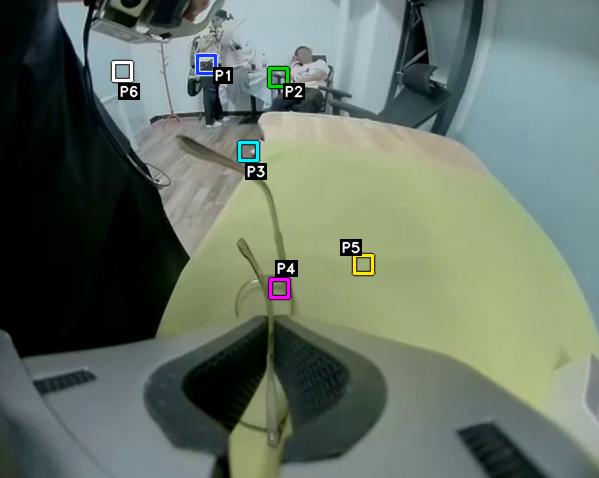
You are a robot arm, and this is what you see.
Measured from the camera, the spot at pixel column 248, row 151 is 6 feet away.
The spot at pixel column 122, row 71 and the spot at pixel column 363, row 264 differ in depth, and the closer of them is the spot at pixel column 363, row 264.
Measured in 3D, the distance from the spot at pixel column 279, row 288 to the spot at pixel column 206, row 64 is 9 feet.
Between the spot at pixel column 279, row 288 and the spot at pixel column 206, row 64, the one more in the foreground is the spot at pixel column 279, row 288.
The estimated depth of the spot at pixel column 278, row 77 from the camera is 6 feet.
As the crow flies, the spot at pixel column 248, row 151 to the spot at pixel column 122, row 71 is 8 feet.
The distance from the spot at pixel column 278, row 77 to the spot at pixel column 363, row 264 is 8 feet.
